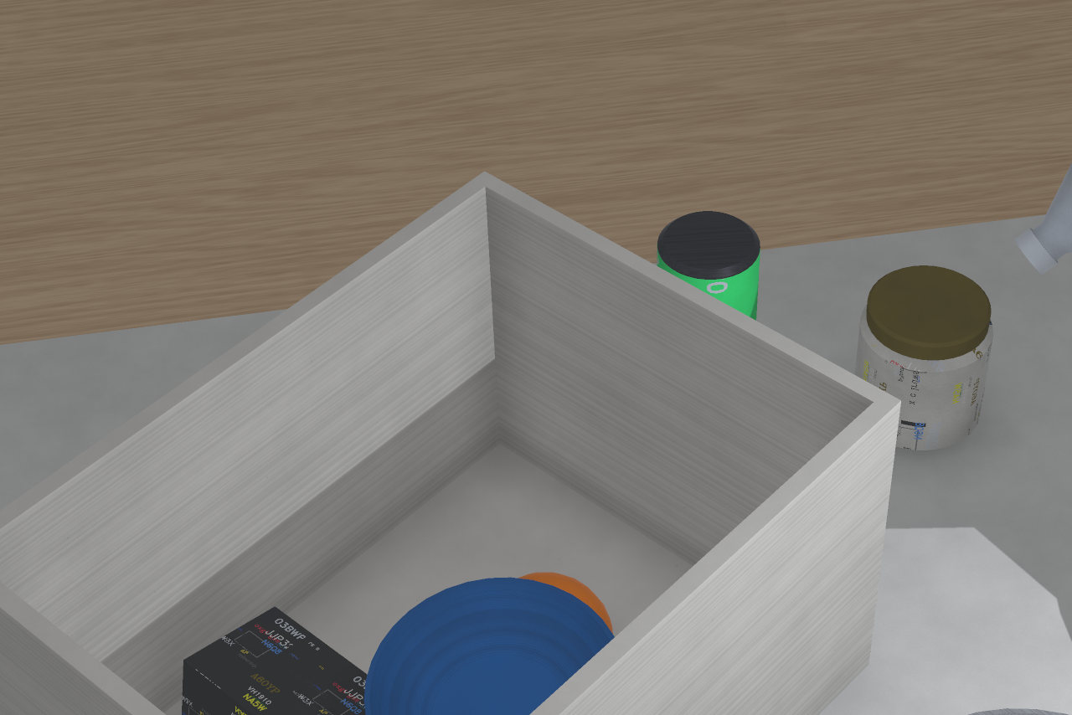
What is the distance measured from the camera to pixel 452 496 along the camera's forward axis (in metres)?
1.40

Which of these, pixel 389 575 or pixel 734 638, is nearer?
pixel 734 638

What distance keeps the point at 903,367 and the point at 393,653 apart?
39.1 centimetres

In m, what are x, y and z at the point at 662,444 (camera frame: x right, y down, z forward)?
(0.076, 0.052, 1.297)

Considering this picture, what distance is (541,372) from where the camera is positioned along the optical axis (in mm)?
1348

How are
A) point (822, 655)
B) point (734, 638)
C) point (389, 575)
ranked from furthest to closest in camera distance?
point (389, 575)
point (822, 655)
point (734, 638)

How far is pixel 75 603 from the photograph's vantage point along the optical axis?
45.88 inches

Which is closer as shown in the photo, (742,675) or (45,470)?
(742,675)

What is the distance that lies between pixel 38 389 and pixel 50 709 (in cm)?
43.6

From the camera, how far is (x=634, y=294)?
4.053ft

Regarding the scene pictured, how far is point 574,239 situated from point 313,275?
5.446 feet

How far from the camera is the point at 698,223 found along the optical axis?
1.40 m

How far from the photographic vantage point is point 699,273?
137.0 cm

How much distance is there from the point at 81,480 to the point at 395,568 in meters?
0.28

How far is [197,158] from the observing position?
10.060 feet

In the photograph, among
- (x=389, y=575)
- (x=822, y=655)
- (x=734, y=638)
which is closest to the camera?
(x=734, y=638)

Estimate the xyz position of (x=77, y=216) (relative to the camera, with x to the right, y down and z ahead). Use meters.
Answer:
(-0.630, -0.194, 2.980)

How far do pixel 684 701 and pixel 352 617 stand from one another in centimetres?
29.1

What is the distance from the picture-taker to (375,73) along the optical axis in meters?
3.20

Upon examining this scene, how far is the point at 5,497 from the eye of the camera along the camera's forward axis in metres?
1.41

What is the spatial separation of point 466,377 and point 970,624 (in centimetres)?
34.4

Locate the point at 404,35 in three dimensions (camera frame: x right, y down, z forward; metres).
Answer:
(-0.199, -0.485, 3.271)
